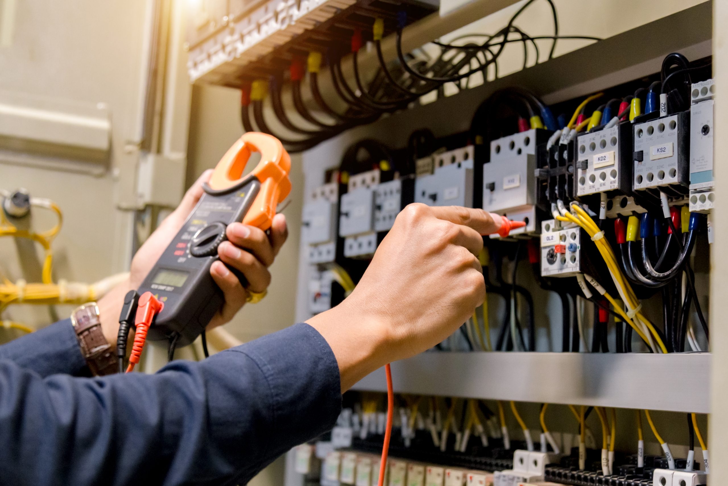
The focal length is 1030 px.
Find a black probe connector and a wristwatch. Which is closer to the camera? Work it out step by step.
Black probe connector: at (126, 325), depth ≈ 85.2 cm
Wristwatch: at (93, 340), depth ≈ 93.9 cm
Compare the depths: 85.2 < 93.9
Answer: black probe connector
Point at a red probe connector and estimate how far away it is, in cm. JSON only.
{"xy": [143, 324], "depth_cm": 84.6}
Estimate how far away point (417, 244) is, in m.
0.768
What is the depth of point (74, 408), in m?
0.631
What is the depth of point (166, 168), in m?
1.250
